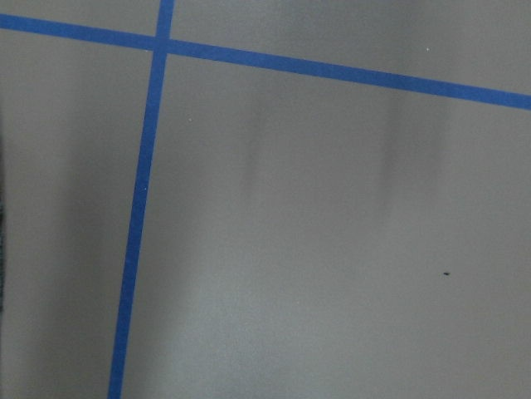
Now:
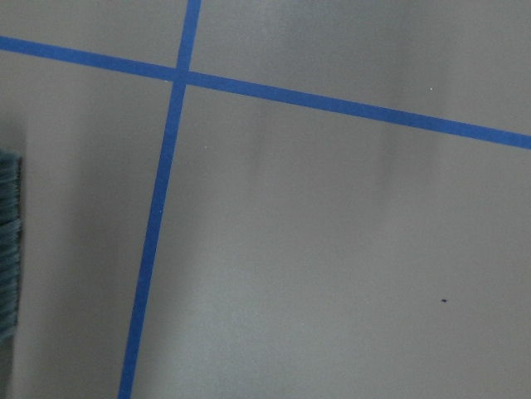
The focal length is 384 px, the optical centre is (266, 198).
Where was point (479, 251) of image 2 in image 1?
[483, 222]
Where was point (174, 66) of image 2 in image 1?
[154, 34]
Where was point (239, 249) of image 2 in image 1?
[229, 227]
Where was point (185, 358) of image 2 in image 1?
[177, 341]
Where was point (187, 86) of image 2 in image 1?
[168, 55]
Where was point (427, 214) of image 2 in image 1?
[427, 184]
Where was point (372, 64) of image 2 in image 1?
[365, 24]
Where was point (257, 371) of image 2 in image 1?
[252, 353]
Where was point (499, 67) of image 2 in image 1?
[502, 24]
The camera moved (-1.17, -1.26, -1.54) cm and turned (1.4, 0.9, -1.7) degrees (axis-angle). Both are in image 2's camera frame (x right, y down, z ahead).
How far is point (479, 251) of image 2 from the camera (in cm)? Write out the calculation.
Match in image 1: (483, 222)
Lens distortion: small
Without the rotation = (483, 222) rotated by (-1.4, -0.9, 1.7) degrees = (475, 237)
Disparity in y = 237 - 251 = -14 px
Pixels from centre = 237 - 198 = 39 px
Depth = (focal length × move down - pixels from centre × move ahead) / disparity = (384 × (-1.26) - 39 × (-1.54)) / (-14) = (-483.84 - (-60.06)) / (-14) = -423.78 / (-14) = 30.3 cm
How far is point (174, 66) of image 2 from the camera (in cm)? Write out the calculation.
Match in image 1: (154, 34)
Lens distortion: small
Without the rotation = (154, 34) rotated by (-1.4, -0.9, 1.7) degrees = (153, 41)
Disparity in y = 41 - 66 = -25 px
Pixels from centre = 41 - 198 = -157 px
Depth = (focal length × move down - pixels from centre × move ahead) / disparity = (384 × (-1.26) - (-157) × (-1.54)) / (-25) = (-483.84 - 241.78) / (-25) = -725.62 / (-25) = 29.0 cm
